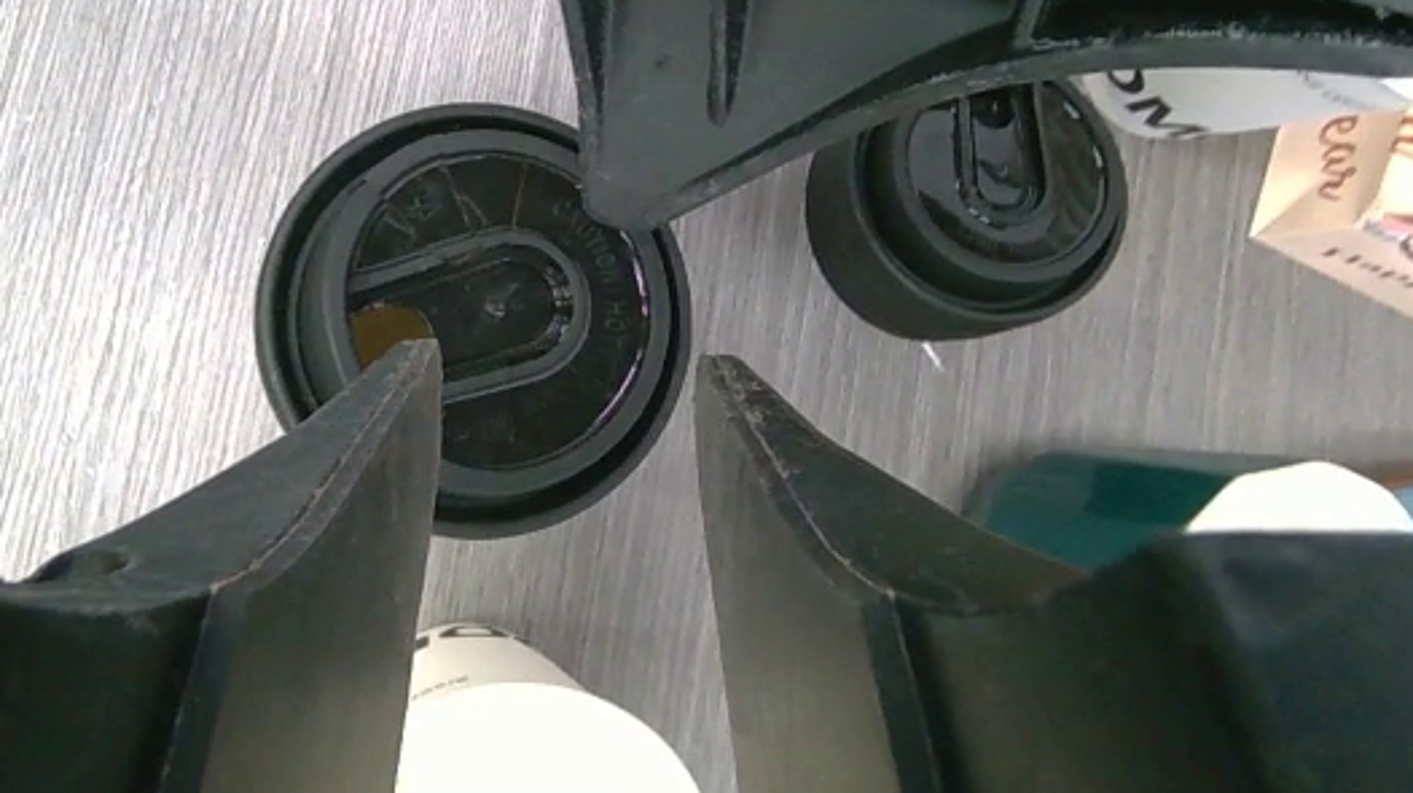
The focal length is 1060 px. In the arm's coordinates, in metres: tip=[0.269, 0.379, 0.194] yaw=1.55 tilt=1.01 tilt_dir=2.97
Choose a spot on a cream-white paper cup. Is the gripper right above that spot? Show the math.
Cream-white paper cup: at (538, 791)
Spot straight below the gripper: (503, 378)
Error right in the image ≈ 0.011 m
Error up in the image ≈ -0.082 m
Image right, in the arm's axes = (cos(yaw), sin(yaw)) = (cos(1.55), sin(1.55)) = (0.021, 1.000)
Image up, in the arm's axes = (-sin(yaw), cos(yaw)) = (-1.000, 0.021)
Move = error right × image right + error up × image up = 0.011 × (0.021, 1.000) + (-0.082) × (-1.000, 0.021) = (0.082, 0.009) m
Target = tip + move = (0.269, 0.379) + (0.082, 0.009) = (0.351, 0.388) m
Length of the move = √(0.082² + 0.009²) = 0.082 m
Lined up (within 0.02 m)? 0.082 ≥ 0.02, so no
